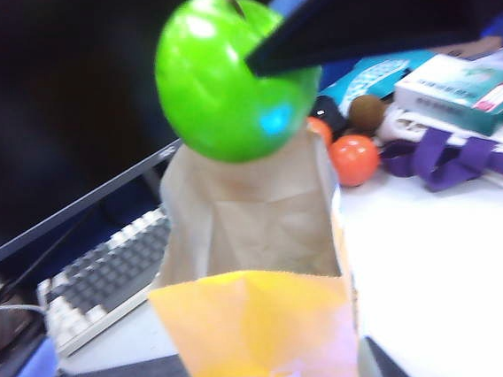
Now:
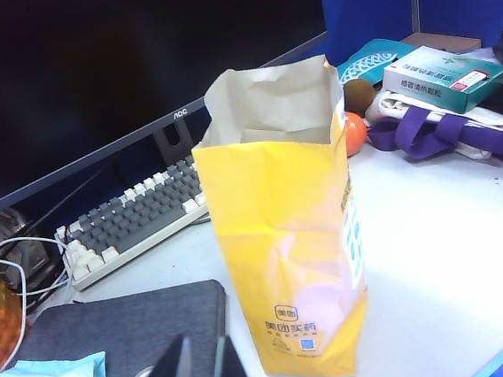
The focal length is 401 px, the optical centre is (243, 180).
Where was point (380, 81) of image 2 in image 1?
[390, 94]
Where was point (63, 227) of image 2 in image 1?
[46, 281]
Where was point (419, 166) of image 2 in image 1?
[441, 196]
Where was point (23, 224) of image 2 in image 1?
[1, 284]
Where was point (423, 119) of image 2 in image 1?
[444, 143]
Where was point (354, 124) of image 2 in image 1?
[364, 149]
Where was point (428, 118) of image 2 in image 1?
[449, 141]
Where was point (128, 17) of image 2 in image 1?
[95, 53]
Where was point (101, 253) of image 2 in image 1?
[87, 313]
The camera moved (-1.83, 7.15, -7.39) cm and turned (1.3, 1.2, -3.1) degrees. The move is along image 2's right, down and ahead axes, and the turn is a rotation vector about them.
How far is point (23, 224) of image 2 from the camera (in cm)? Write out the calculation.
In image 1: (1, 284)
Lens distortion: small
Without the rotation = (1, 284) rotated by (-1.3, -1.2, 3.1) degrees = (-18, 281)
Shift in y = 281 - 224 = 57 px
Pixels from centre = 281 - 180 = 101 px
Depth = (focal length * move down - pixels from centre * move ahead) / shift = (401 * 7.15 - 101 * (-7.39)) / 57 = (2867.15 - (-746.39)) / 57 = 3613.54 / 57 = 63.4 cm
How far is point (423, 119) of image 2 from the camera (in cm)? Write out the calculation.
In image 1: (444, 143)
Lens distortion: small
Without the rotation = (444, 143) rotated by (-1.3, -1.2, 3.1) degrees = (435, 163)
Shift in y = 163 - 119 = 44 px
Pixels from centre = 163 - 180 = -17 px
Depth = (focal length * move down - pixels from centre * move ahead) / shift = (401 * 7.15 - (-17) * (-7.39)) / 44 = (2867.15 - 125.63) / 44 = 2741.52 / 44 = 62.3 cm
